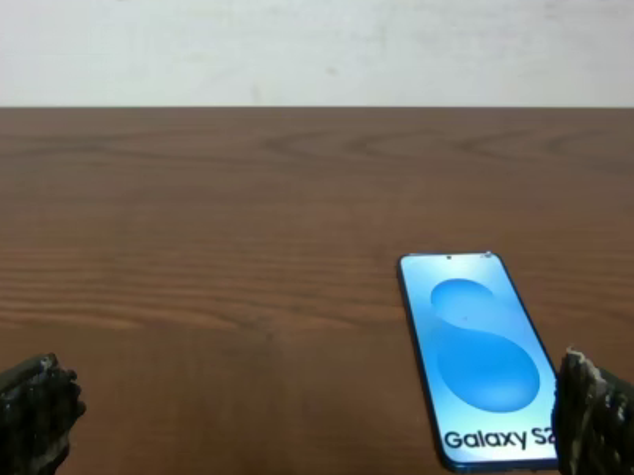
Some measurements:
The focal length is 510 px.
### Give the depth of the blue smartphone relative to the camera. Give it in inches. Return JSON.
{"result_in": 11.0}

